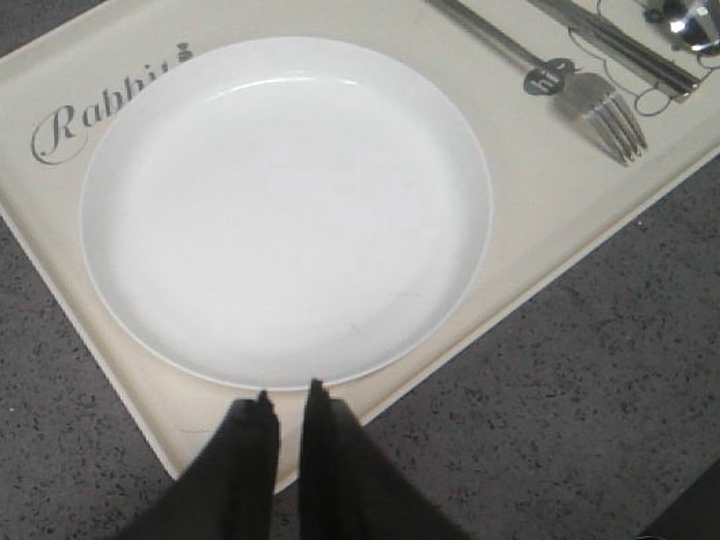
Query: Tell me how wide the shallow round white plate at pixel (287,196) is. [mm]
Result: 184
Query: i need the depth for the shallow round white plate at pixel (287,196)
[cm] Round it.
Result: 32
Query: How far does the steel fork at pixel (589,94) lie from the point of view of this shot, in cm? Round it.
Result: 33
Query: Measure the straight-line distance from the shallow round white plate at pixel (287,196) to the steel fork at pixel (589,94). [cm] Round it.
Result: 16
